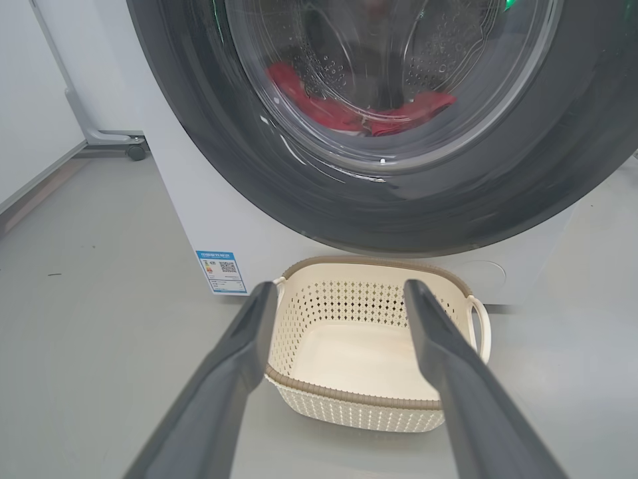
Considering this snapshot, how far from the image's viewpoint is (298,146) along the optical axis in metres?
0.369

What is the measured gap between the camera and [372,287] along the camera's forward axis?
49.7cm

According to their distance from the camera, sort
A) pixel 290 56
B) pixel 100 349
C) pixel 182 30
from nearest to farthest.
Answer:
1. pixel 182 30
2. pixel 290 56
3. pixel 100 349

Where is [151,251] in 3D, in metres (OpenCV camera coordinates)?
(-0.353, 0.026, 0.709)

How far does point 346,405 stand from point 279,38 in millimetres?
395

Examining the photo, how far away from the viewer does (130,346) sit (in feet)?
1.796

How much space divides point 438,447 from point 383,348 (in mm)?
146

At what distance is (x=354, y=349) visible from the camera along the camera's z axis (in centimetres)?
51.3

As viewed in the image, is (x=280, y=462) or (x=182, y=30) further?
(x=280, y=462)

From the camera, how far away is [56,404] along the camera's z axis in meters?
0.481

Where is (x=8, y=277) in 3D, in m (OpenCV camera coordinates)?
(-0.632, 0.078, 0.673)

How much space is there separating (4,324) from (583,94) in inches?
35.70

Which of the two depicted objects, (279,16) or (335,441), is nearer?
(279,16)

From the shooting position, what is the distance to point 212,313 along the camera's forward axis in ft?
1.929

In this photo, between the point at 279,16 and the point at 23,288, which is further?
the point at 23,288

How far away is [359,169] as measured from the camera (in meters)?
0.378

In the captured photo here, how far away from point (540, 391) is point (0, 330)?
0.894 metres

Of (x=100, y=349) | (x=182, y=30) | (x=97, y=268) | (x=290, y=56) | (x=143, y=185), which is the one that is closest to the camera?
(x=182, y=30)

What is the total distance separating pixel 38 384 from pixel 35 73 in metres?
0.718

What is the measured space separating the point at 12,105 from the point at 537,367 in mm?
1166

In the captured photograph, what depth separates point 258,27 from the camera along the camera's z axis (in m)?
0.329

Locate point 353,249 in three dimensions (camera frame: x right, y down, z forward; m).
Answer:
(0.042, 0.013, 0.394)

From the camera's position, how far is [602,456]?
386mm
